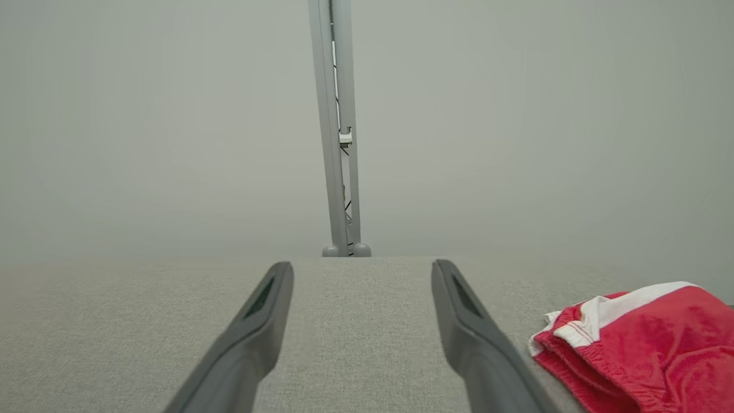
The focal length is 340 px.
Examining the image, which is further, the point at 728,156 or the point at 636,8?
the point at 728,156

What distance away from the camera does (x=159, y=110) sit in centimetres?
70.1

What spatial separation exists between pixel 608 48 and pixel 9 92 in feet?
3.867

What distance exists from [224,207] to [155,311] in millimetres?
426

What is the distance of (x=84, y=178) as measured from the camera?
755mm

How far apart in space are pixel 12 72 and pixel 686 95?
4.331 ft

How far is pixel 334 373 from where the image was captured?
0.906 ft

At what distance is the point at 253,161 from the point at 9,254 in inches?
28.75

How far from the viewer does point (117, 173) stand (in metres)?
0.747

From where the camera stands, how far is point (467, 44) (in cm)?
64.8

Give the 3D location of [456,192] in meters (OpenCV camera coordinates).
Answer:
(0.186, -0.029, 0.738)

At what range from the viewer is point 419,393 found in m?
0.257

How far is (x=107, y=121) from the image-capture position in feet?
2.339

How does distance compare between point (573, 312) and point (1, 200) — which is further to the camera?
point (1, 200)

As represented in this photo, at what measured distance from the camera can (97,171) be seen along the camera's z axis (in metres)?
0.748

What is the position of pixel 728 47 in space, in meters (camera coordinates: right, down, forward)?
(0.640, -0.282, 0.620)

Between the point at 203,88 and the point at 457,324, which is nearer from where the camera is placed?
the point at 457,324

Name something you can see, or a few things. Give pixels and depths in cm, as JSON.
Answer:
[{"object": "red-and-white elastic-waisted garment", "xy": [678, 366], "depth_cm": 23.8}]
